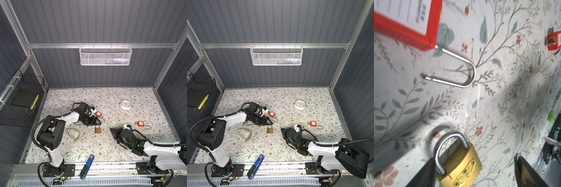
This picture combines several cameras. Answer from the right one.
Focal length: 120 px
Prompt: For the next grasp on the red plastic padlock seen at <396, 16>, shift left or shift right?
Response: left

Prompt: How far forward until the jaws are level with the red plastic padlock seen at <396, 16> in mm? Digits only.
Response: 25

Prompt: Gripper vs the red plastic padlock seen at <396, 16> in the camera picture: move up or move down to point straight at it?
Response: up

